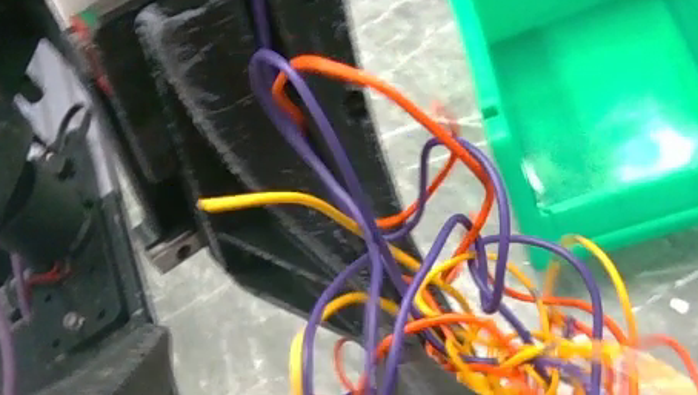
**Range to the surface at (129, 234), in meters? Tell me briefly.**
0.475 meters, roughly.

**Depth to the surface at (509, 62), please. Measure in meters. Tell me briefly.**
Maybe 0.419 meters.

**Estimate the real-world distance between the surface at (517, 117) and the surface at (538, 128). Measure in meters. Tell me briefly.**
0.015 meters

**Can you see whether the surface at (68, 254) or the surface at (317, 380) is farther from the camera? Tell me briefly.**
That would be the surface at (68, 254).

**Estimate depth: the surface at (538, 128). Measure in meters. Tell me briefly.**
Estimated at 0.388 meters.

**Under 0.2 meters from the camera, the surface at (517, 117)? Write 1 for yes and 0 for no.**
0

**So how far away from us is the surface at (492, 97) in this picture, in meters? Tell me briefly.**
The surface at (492, 97) sits about 0.313 meters away.

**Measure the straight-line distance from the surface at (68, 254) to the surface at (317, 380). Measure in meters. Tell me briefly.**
Roughly 0.220 meters.

